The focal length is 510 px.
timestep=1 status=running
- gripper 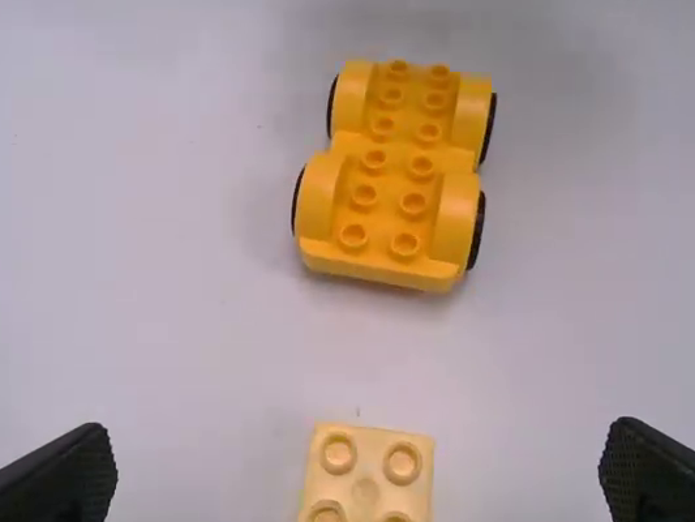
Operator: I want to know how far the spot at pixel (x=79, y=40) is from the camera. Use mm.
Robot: The camera is 251 mm from the spot at pixel (x=79, y=40).
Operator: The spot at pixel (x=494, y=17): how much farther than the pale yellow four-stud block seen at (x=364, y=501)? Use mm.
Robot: Roughly 130 mm.
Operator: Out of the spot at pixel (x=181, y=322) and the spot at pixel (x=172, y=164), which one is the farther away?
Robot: The farther one is the spot at pixel (x=172, y=164).
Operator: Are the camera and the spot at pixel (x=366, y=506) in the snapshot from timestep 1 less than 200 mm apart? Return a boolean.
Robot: true
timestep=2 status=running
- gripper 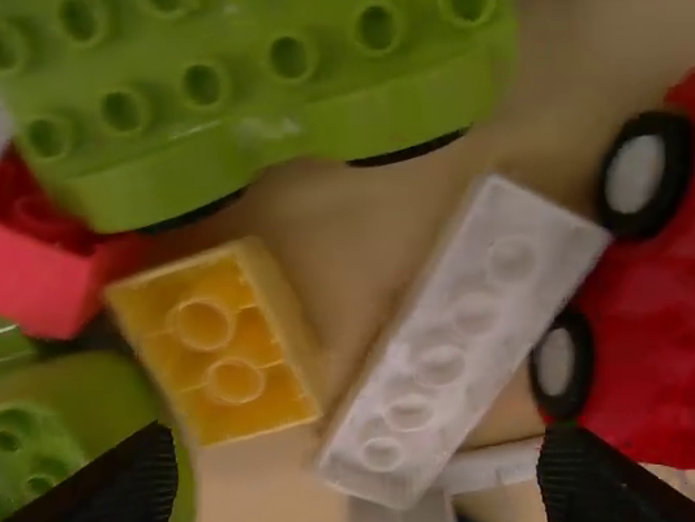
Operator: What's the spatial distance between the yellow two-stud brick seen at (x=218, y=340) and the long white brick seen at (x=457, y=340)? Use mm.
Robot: Around 57 mm, point to point.
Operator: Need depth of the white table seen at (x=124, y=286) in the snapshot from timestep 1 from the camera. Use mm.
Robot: The camera is 179 mm from the white table seen at (x=124, y=286) in the snapshot from timestep 1.
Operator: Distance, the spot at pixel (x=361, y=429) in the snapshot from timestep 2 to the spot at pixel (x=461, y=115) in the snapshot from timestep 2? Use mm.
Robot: I get 88 mm.
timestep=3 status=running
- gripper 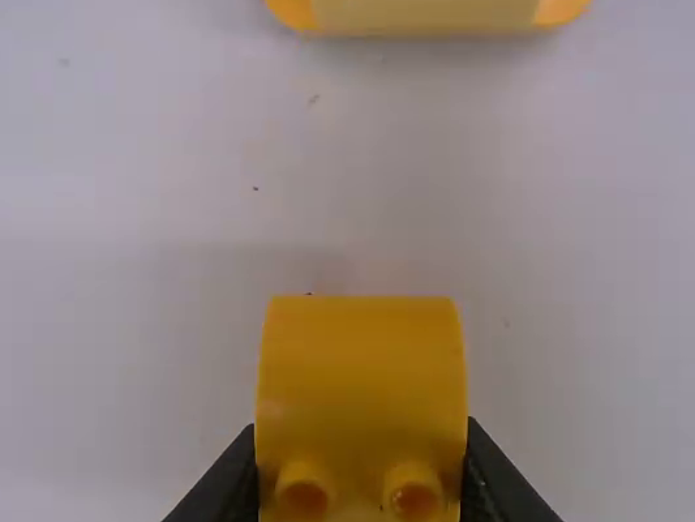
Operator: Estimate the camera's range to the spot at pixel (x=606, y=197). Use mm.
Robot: Around 102 mm.
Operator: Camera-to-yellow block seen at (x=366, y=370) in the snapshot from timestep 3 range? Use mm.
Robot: Its depth is about 77 mm.
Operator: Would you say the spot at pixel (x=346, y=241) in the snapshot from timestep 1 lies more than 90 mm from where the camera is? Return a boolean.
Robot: true
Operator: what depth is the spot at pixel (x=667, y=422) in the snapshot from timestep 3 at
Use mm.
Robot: Depth: 114 mm.
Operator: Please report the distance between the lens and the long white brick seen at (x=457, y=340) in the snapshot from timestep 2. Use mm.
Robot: 126 mm, roughly.
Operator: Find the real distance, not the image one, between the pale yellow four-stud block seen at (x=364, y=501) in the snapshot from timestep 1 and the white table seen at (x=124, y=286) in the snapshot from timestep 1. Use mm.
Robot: ~111 mm
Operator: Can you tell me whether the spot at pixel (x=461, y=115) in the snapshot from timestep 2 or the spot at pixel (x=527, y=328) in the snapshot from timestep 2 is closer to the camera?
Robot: Pretty sure it's the spot at pixel (x=461, y=115) in the snapshot from timestep 2.
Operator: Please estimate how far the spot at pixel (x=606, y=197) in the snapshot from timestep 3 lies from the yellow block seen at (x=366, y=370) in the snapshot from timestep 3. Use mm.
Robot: Best guess: 63 mm.
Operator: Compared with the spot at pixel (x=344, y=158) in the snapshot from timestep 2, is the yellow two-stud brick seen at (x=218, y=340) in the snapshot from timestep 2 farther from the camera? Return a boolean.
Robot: true
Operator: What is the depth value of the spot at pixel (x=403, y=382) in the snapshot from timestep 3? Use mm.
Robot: Looks like 76 mm.
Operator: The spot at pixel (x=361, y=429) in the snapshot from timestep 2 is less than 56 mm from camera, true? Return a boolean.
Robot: false
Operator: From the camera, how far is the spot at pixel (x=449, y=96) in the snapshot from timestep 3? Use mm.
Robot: The camera is 100 mm from the spot at pixel (x=449, y=96) in the snapshot from timestep 3.
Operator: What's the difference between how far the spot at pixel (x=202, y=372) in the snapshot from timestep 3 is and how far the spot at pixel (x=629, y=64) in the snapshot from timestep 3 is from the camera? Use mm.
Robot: 32 mm more distance.
